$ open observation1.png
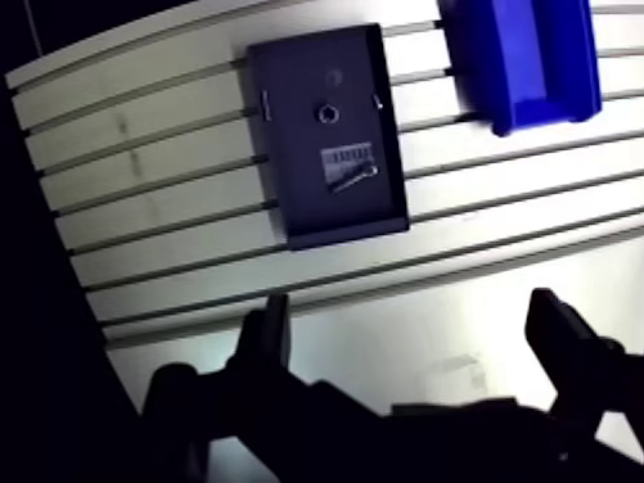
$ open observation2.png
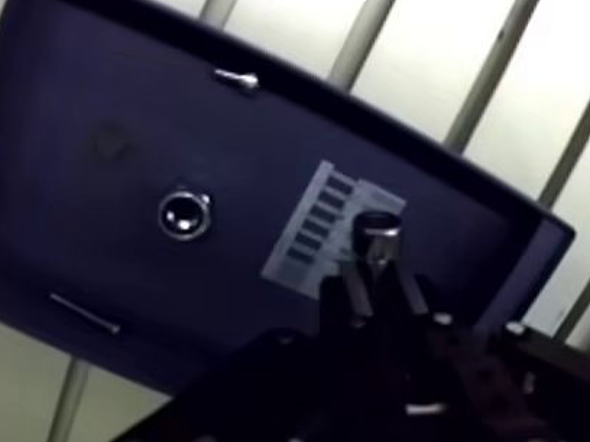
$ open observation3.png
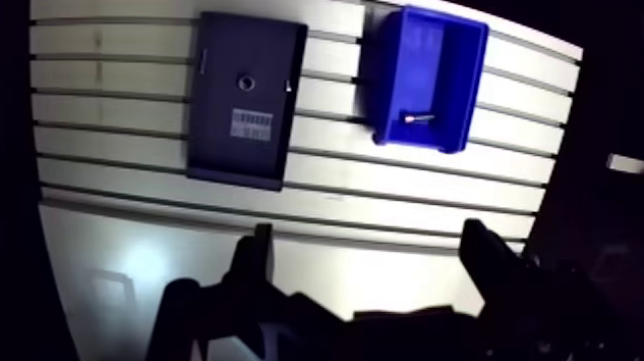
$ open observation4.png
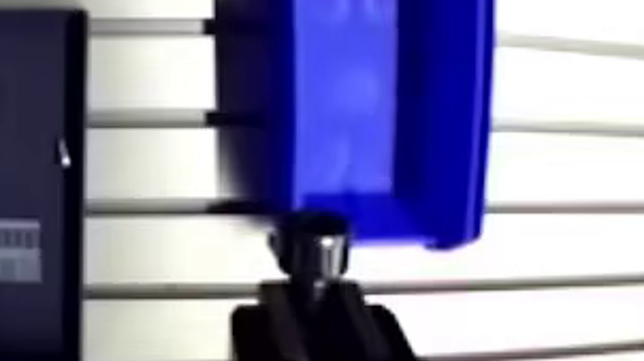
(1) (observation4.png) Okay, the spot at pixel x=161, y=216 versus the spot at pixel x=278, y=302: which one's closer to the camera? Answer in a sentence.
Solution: The spot at pixel x=278, y=302 sits closer.
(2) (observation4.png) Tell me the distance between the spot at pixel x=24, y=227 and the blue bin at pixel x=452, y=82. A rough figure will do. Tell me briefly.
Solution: Approximately 0.24 m.
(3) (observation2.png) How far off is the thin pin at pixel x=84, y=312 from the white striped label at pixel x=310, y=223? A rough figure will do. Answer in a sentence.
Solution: They're about 0.10 m apart.
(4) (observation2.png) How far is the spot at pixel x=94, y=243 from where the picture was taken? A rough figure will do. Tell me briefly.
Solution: About 0.20 m from the camera.
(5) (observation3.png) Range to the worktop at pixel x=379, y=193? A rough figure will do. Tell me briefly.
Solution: Around 0.54 m.
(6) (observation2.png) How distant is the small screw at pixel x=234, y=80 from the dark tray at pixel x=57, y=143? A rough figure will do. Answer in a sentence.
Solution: My estimate is 0.07 m.
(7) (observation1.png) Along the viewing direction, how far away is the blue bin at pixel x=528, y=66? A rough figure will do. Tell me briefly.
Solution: Roughly 0.46 m from the viewpoint.
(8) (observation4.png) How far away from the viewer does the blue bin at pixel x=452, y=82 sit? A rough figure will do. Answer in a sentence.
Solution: I'd say 0.43 m.
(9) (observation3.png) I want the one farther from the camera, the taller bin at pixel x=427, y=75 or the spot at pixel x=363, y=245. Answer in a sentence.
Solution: I think the spot at pixel x=363, y=245.
